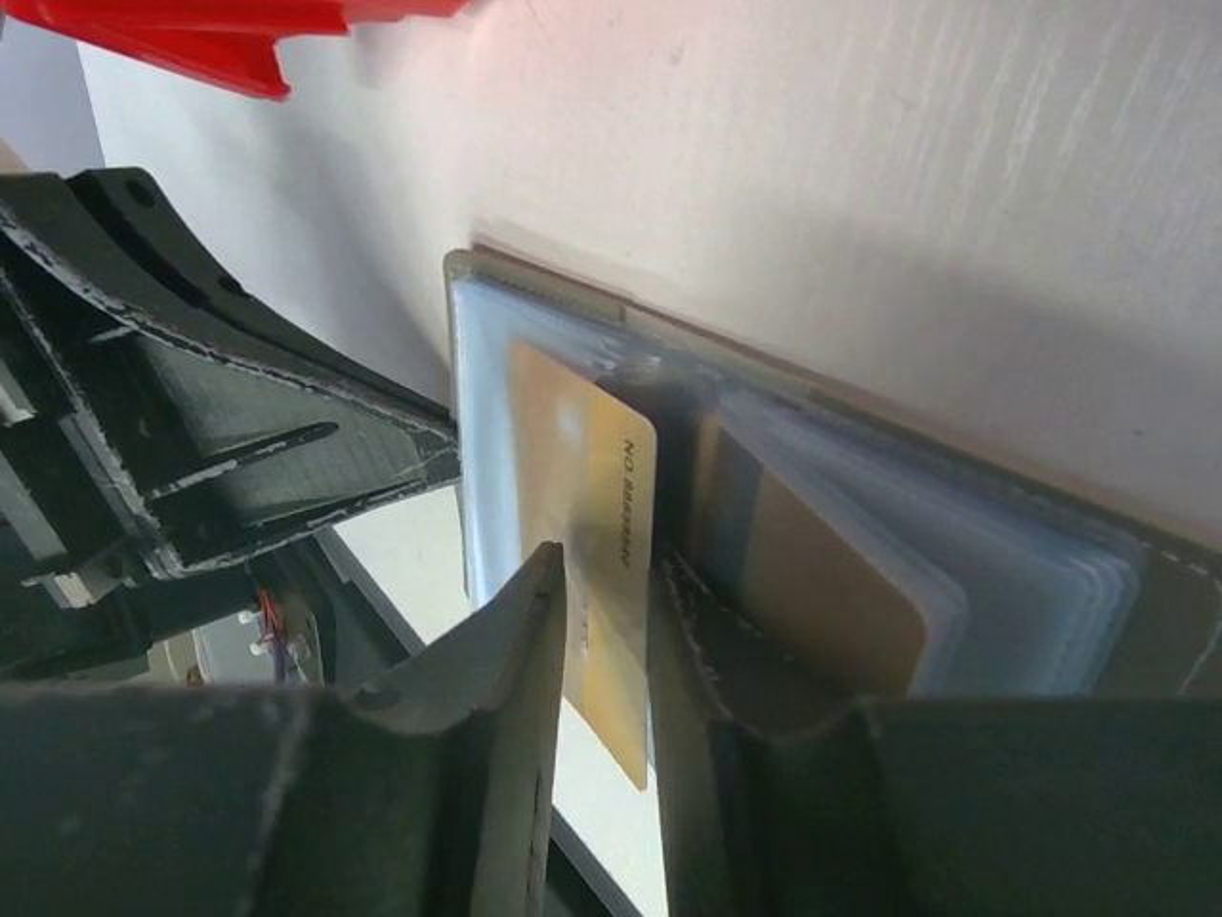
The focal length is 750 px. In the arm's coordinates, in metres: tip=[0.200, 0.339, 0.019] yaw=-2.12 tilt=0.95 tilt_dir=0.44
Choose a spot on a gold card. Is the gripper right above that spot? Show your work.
Gold card: at (583, 447)
Spot straight below the gripper: (606, 556)
Offset right in the picture ≈ 0.000 m
Offset up in the picture ≈ 0.026 m
Picture right, in the arm's axes = (cos(yaw), sin(yaw)) = (cos(-2.12), sin(-2.12)) = (-0.522, -0.853)
Picture up, in the arm's axes = (-sin(yaw), cos(yaw)) = (0.853, -0.522)
Move = offset right * picture right + offset up * picture up = 0.000 * (-0.522, -0.853) + 0.026 * (0.853, -0.522) = (0.022, -0.014) m
New position = tip + move = (0.200, 0.339) + (0.022, -0.014) = (0.222, 0.325) m
Length of the move = sqrt(0.022^2 + (-0.014)^2) = 0.026 m
Lined up (within 0.02 m)? 0.026 >= 0.02, so no
